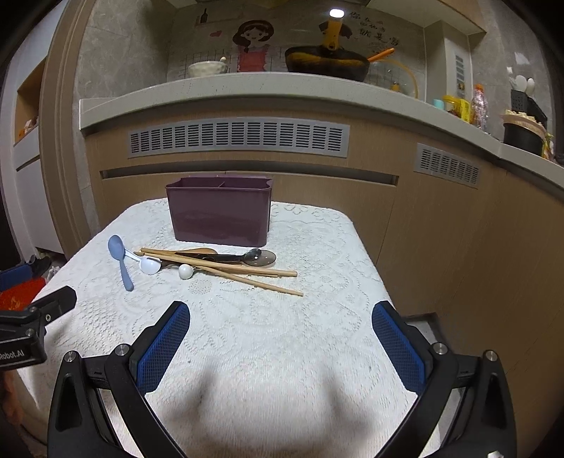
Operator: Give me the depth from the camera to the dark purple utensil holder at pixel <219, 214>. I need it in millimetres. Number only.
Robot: 358
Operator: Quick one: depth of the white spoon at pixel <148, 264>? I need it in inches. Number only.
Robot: 11.8
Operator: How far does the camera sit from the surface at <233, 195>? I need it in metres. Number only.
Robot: 0.340
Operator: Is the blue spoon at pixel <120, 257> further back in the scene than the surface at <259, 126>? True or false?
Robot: False
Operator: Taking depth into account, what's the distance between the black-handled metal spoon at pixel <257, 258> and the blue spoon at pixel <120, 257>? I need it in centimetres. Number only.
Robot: 26.0
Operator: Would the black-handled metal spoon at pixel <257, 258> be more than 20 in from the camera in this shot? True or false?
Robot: False
